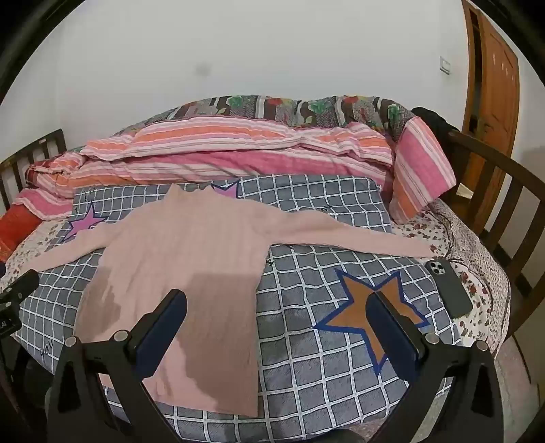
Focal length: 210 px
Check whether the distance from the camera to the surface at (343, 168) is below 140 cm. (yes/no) yes
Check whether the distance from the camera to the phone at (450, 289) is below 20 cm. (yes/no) no
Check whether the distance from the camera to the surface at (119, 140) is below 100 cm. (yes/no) yes
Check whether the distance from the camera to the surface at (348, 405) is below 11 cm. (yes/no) no
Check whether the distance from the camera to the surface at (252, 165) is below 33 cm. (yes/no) no
